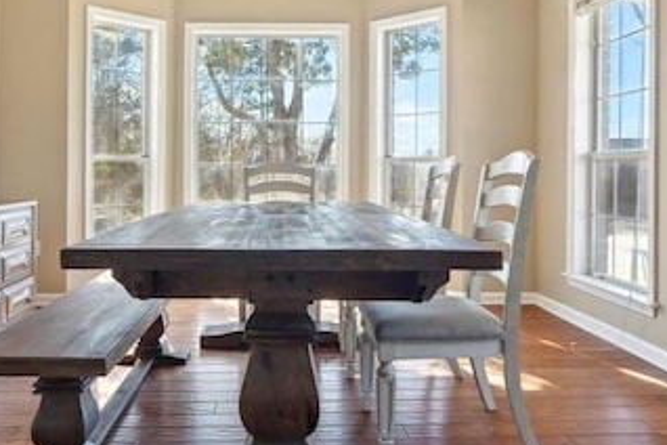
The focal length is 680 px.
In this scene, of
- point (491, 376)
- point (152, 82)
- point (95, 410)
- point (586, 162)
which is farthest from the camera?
point (152, 82)

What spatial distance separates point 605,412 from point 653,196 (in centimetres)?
122

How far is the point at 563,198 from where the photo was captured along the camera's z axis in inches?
175

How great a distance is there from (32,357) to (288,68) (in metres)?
3.83

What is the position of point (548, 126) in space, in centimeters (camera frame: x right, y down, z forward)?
(143, -65, 462)

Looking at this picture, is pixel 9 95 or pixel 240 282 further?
pixel 9 95

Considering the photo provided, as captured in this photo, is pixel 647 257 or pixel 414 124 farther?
pixel 414 124

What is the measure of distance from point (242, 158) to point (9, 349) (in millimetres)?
3530

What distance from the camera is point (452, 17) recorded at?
4.77 m

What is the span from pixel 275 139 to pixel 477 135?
61.4 inches

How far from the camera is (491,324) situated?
7.34ft

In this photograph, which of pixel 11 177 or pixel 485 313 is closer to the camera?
pixel 485 313

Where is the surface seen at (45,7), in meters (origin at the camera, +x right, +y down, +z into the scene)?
(-1.97, -1.47, 4.42)

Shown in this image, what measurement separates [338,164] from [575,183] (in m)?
1.79

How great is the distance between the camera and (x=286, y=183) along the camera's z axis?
13.4 feet

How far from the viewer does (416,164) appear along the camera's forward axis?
5139mm

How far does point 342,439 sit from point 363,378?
43cm

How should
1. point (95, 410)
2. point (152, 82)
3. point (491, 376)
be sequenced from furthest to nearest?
point (152, 82)
point (491, 376)
point (95, 410)

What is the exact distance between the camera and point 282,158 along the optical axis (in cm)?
535

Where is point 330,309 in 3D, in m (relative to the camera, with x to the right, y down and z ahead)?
(-0.03, 0.59, 4.77)

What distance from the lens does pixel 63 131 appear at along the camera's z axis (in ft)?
14.8

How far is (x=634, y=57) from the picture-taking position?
3706 mm

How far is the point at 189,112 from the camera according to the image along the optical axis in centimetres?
519
